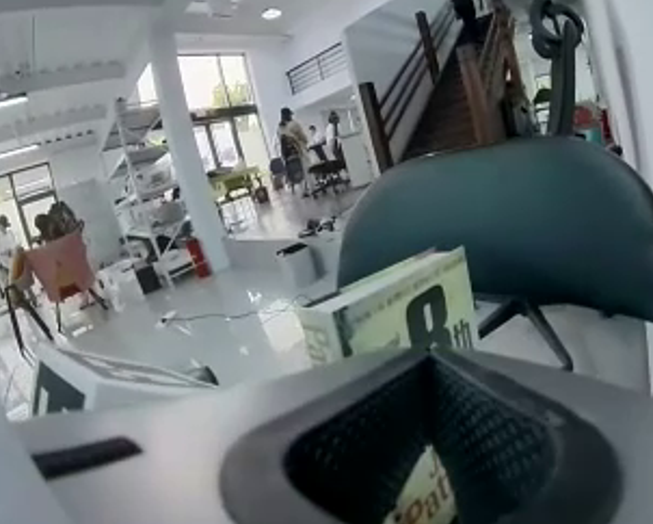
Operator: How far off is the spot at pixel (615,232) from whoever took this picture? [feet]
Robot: I'd say 0.7 ft.
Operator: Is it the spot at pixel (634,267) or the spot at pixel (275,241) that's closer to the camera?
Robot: The spot at pixel (634,267), it seems.
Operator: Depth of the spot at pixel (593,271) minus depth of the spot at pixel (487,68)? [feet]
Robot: About -8.1 ft.
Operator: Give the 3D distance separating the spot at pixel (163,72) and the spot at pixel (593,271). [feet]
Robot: 12.3 ft
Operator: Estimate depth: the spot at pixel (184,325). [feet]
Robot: Roughly 8.0 ft from the viewpoint.
